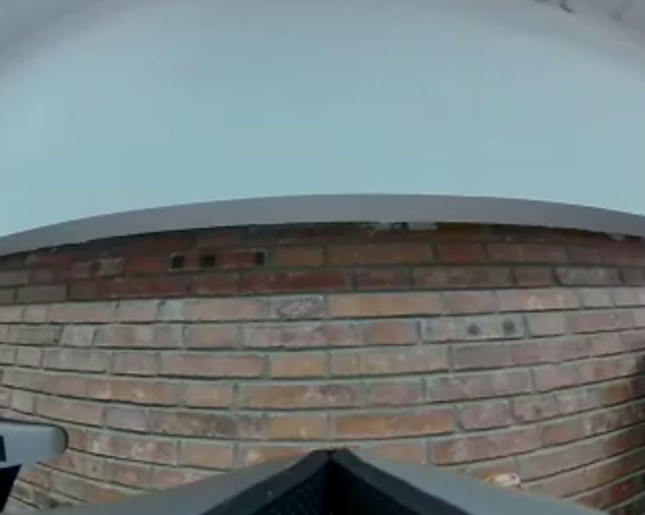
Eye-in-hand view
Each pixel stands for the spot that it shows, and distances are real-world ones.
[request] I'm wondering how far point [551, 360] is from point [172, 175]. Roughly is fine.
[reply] 88 cm.
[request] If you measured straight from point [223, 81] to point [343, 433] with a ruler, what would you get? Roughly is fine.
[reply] 86 cm.
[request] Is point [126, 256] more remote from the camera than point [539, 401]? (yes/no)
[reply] Yes.
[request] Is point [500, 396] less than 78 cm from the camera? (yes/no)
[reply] Yes.
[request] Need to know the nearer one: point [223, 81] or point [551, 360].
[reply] Point [551, 360].
